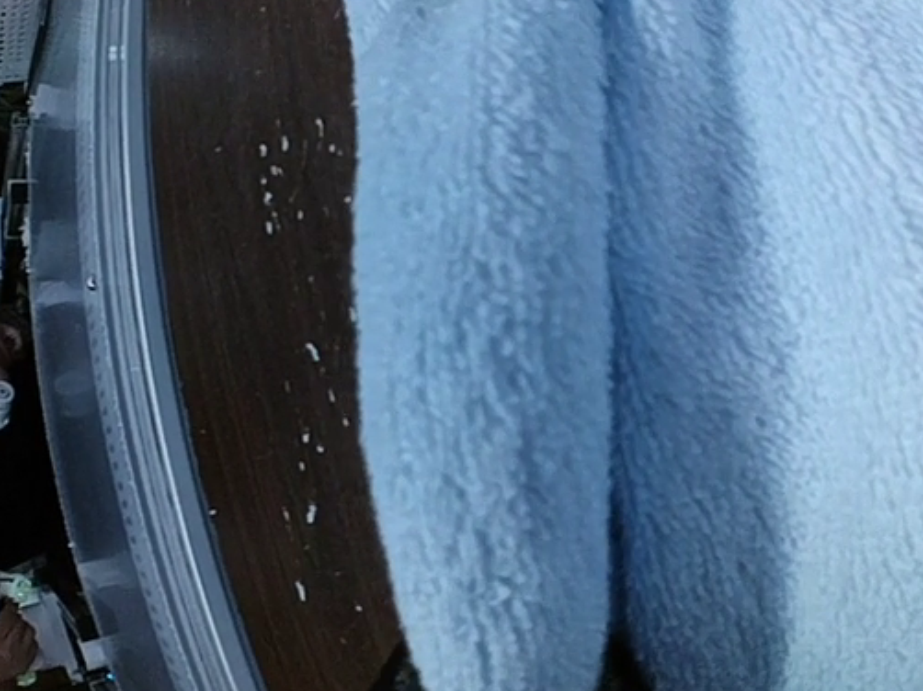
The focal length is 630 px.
Is the towel at (717,190) less than 1.7 in away from the gripper tips or not?
a. No b. Yes
Answer: a
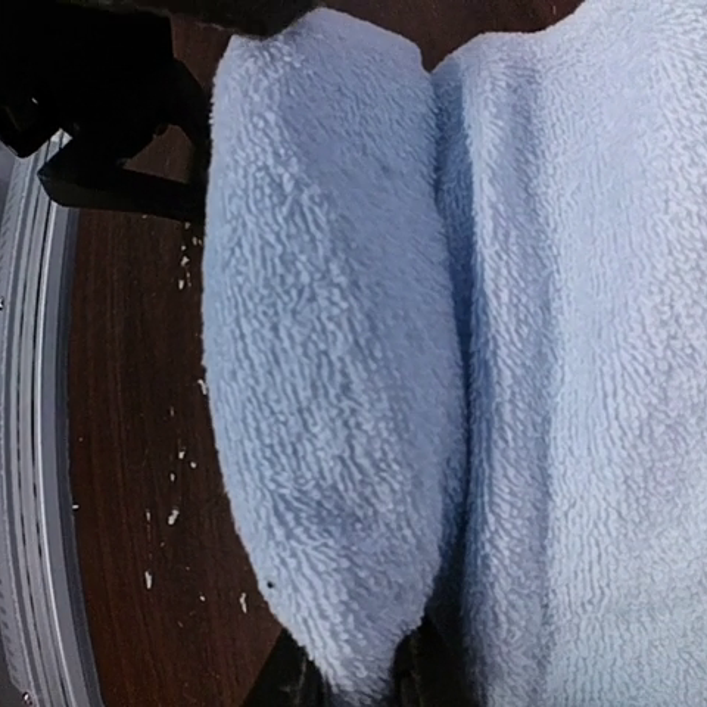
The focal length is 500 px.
Is the towel at (625,176) less than 10 in away from the gripper tips or not?
a. No b. Yes
Answer: b
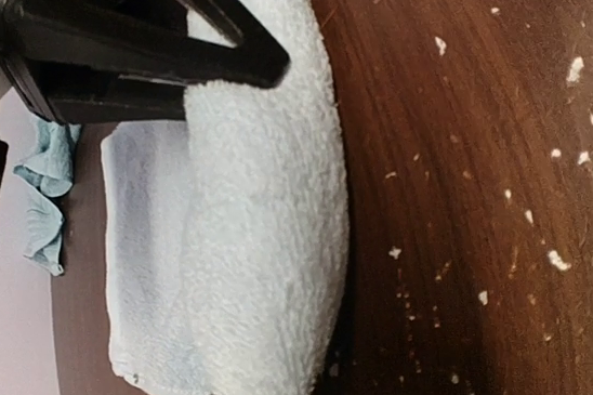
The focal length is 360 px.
Is the towel at (228,199) less than 1 in away from the gripper tips or not?
a. Yes b. No
Answer: b
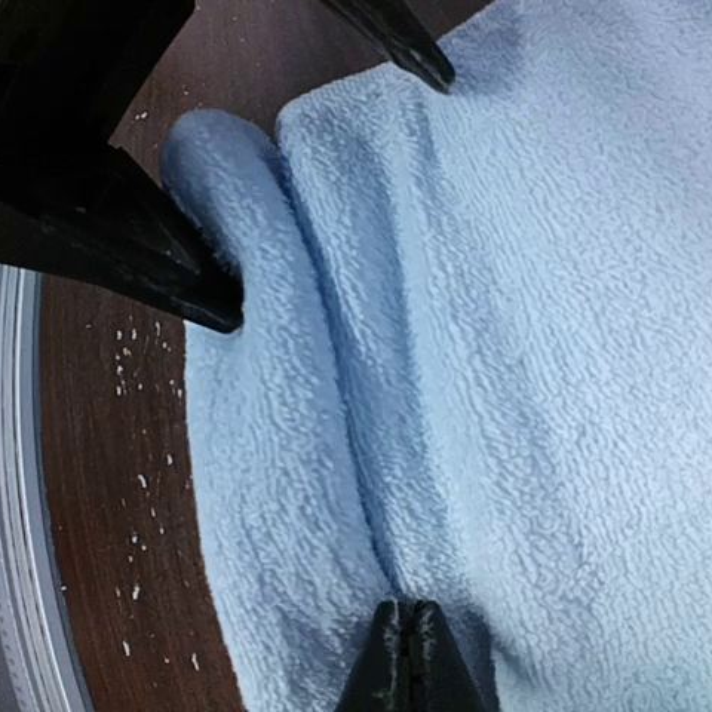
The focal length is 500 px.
Is the towel at (540,384) less than 1 in away from the gripper tips or not?
a. Yes b. No
Answer: b
